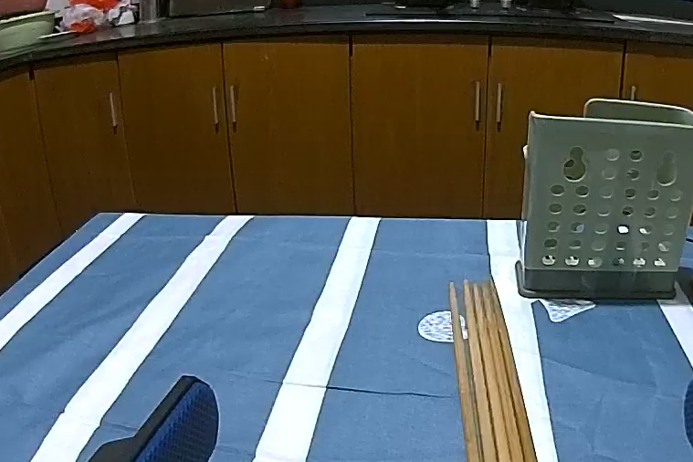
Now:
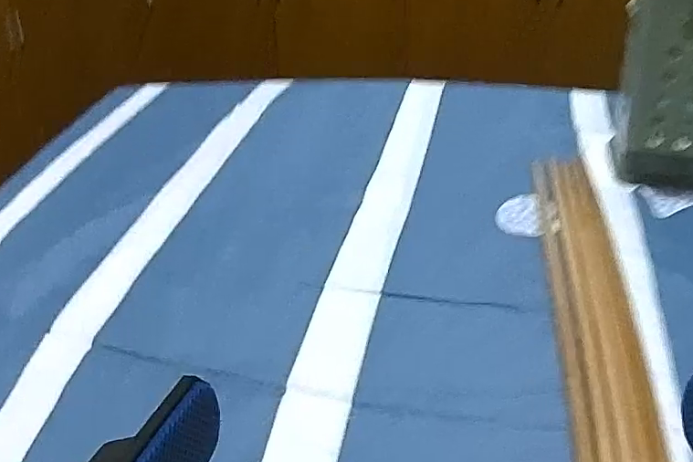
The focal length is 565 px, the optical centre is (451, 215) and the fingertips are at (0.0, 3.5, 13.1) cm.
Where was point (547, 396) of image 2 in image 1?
[453, 457]
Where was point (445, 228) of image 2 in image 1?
[377, 338]
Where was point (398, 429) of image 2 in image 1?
out of view
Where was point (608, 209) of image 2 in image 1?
[508, 318]
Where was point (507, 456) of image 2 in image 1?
out of view
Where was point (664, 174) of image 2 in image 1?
[561, 287]
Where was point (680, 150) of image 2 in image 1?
[573, 266]
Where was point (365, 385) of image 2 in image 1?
[315, 452]
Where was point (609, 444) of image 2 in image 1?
out of view
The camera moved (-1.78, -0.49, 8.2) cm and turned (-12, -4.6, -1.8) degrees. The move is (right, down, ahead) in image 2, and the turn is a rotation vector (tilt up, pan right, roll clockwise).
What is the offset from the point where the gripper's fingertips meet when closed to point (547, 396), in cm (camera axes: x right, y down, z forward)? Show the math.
Match in image 1: (453, 457)
Lens distortion: too large to triangulate
Depth: about 21.2 cm
Right of the camera: about 3.7 cm
Down from the camera: about 7.1 cm
From the fingertips = (right, down, depth) - fingertips = (3.7, 7.1, 21.2) - (0.0, 3.5, 13.1) = (3.7, 3.6, 8.1) cm
Between the fingers? no
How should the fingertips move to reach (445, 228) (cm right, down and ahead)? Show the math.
Match in image 1: (377, 338)
Lens distortion: too large to triangulate
Depth: about 30.2 cm
Right of the camera = (x - centre x) * depth / focal length = (445 - 451) * 30.2 / 565 = -0.3 cm
Down from the camera = (y - centre y) * depth / focal length = (228 - 215) * 30.2 / 565 = 0.7 cm
From the fingertips = (right, down, depth) - fingertips = (-0.3, 0.7, 30.2) - (0.0, 3.5, 13.1) = (-0.3, -2.8, 17.1) cm
Between the fingers? no
